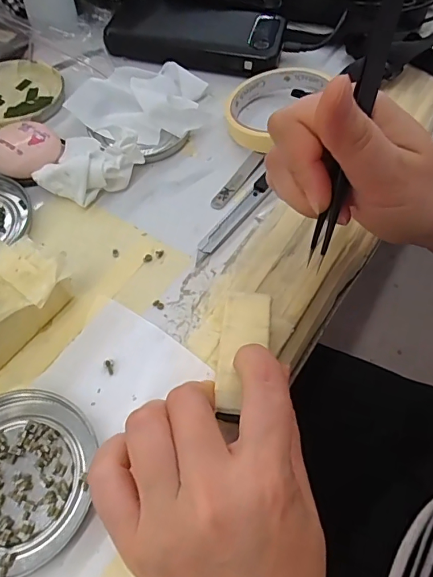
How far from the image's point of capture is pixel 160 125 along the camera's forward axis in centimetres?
34.4

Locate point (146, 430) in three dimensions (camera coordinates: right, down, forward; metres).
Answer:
(-0.028, 0.056, 0.185)

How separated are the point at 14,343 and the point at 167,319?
8.4cm

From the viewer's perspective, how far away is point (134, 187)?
1.043ft

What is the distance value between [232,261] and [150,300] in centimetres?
5.8

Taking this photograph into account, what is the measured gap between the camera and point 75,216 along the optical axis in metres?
0.31

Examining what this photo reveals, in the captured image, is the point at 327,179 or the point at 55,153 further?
the point at 55,153

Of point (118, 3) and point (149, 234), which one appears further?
point (118, 3)

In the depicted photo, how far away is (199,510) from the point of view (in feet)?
0.56

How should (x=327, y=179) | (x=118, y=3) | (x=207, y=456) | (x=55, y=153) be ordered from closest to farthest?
(x=207, y=456)
(x=327, y=179)
(x=55, y=153)
(x=118, y=3)

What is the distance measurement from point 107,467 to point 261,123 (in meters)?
0.30

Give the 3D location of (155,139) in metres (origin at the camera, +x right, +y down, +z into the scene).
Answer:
(-0.047, -0.116, 0.347)

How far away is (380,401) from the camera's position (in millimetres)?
396

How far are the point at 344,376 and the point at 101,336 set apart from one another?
0.25 meters

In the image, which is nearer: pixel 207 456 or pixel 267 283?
pixel 207 456

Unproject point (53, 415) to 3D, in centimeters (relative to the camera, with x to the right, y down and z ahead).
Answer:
(-8.3, 6.4, 23.9)

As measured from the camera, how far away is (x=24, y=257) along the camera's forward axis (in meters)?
0.25

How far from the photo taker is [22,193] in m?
0.31

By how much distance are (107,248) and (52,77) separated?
0.19 metres

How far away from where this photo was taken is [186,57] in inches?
15.14

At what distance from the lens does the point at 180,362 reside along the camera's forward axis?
10.11 inches

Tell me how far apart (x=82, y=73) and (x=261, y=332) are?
29.1 cm

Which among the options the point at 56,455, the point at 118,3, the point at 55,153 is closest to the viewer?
the point at 56,455
